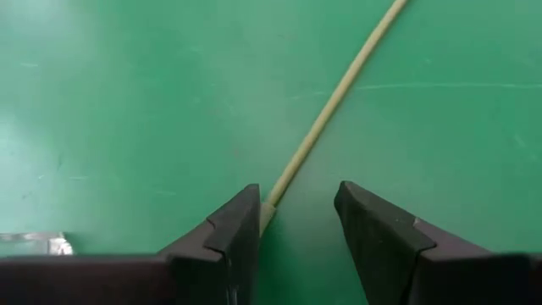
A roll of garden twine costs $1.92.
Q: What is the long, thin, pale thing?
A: It looks like a thin stem or stick.
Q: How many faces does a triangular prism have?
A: Five faces
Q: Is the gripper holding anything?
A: Nothing is clearly gripped; the jaws are open.
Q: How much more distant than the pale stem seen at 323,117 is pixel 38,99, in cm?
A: 3.0 centimeters
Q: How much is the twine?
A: The twine costs $1.92.
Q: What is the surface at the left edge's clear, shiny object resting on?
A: The clear, shiny object is resting on a green surface.
